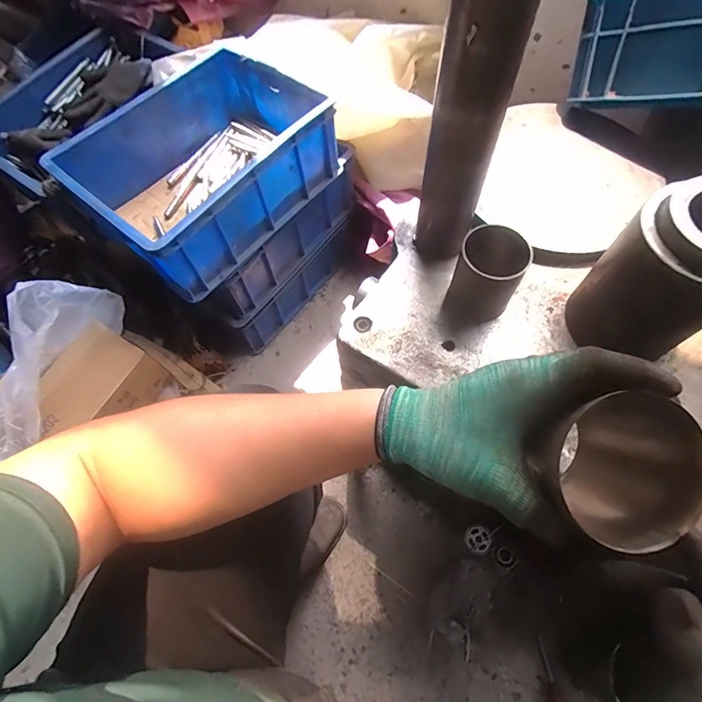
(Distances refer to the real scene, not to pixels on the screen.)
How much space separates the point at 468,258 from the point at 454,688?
28.06 inches

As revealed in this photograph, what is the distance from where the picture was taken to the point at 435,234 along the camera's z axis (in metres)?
0.494

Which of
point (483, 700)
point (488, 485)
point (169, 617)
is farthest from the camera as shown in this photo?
point (483, 700)

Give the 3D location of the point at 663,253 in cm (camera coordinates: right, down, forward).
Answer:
(25.2, -7.9, 32.7)

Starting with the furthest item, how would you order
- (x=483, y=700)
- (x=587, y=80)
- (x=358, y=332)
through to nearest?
(x=483, y=700) > (x=587, y=80) > (x=358, y=332)

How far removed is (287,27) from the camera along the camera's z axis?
874 millimetres

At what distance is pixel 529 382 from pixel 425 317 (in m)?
0.242

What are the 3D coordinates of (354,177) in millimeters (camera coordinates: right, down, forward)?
(9, -378, 900)

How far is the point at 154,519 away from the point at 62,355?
46.5cm

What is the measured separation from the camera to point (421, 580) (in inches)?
28.75

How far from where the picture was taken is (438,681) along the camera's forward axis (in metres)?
0.679

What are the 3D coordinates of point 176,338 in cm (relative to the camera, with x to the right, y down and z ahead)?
(-37.5, -2.7, 88.9)

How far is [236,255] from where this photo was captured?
0.708 metres

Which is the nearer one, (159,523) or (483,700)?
(159,523)

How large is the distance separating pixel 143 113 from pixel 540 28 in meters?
0.751

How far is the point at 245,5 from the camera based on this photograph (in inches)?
38.17

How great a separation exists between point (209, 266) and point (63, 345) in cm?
25.4

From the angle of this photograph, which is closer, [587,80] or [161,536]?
[161,536]

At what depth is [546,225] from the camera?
0.512m

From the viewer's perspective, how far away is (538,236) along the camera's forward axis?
50.8cm

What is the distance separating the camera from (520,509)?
0.785ft

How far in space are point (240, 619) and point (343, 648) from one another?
0.437 meters

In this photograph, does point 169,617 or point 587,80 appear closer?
point 169,617
